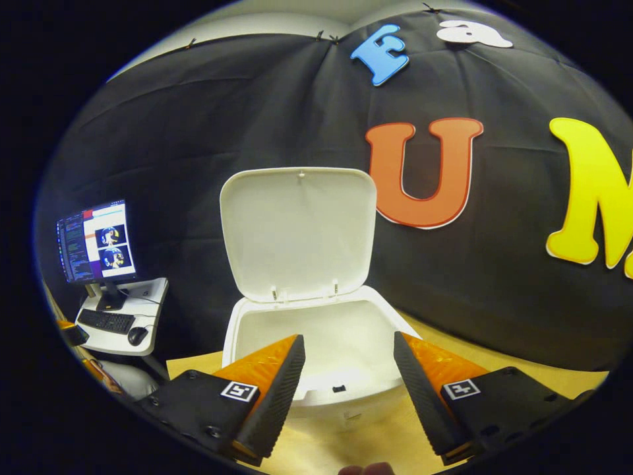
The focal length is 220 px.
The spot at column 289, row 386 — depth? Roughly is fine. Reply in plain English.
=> Relative to the camera, the spot at column 289, row 386 sits at a depth of 9 centimetres.
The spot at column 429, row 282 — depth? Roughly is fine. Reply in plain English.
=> Relative to the camera, the spot at column 429, row 282 sits at a depth of 41 centimetres.
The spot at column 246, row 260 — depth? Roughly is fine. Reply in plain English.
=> Relative to the camera, the spot at column 246, row 260 sits at a depth of 26 centimetres.
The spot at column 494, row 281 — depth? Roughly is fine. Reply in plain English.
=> Relative to the camera, the spot at column 494, row 281 sits at a depth of 29 centimetres.
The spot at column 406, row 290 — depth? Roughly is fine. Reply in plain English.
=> Relative to the camera, the spot at column 406, row 290 sits at a depth of 47 centimetres.
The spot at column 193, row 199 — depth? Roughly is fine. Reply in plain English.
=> Relative to the camera, the spot at column 193, row 199 sits at a depth of 82 centimetres.
